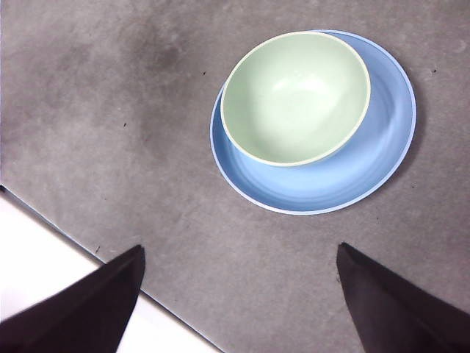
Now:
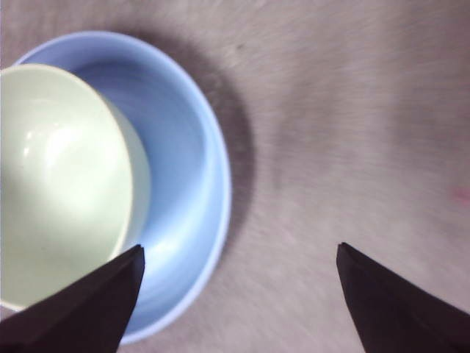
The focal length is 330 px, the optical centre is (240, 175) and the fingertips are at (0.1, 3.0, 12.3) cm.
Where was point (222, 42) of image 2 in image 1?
[422, 65]
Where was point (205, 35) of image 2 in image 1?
[413, 58]
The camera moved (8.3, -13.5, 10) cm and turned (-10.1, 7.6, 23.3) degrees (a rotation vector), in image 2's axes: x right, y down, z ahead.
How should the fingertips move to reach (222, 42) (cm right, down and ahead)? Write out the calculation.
Same point in image 1: (422, 65)
Lens distortion: small
Without the rotation = (422, 65) rotated by (10.1, -7.6, -23.3) degrees = (313, -54)
Disparity in y = -54 - 42 = -96 px
Pixels from centre = -54 - 175 = -229 px
Depth = (focal length * move down - pixels from centre * move ahead) / disparity = (330 * (-13.5) - (-229) * 10) / (-96) = (-4455 - (-2290)) / (-96) = -2165 / (-96) = 22.6 cm
Right of the camera = (x - centre x) * depth / focal length = (222 - 240) * 22.6 / 330 = -1.2 cm
Down from the camera = (y - centre y) * depth / focal length = (42 - 175) * 22.6 / 330 = -9.1 cm
From the fingertips = (right, down, depth) - fingertips = (-1.2, -9.1, 22.6) - (0.1, 3.0, 12.3) = (-1.3, -12.1, 10.3) cm
Between the fingers? no
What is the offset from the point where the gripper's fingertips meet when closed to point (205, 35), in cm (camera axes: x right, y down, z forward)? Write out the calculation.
Same point in image 1: (413, 58)
Lens distortion: small
Without the rotation = (413, 58) rotated by (10.1, -7.6, -23.3) degrees = (302, -58)
Disparity in x = 302 - 205 = 97 px
Pixels from centre = 302 - 240 = 62 px
Depth = (focal length * move right - pixels from centre * move ahead) / disparity = (330 * 8.3 - 62 * 10) / 97 = (2739 - 620) / 97 = 2119 / 97 = 21.8 cm
Right of the camera = (x - centre x) * depth / focal length = (205 - 240) * 21.8 / 330 = -2.3 cm
Down from the camera = (y - centre y) * depth / focal length = (35 - 175) * 21.8 / 330 = -9.2 cm
From the fingertips = (right, down, depth) - fingertips = (-2.3, -9.2, 21.8) - (0.1, 3.0, 12.3) = (-2.4, -12.2, 9.5) cm
Between the fingers? no
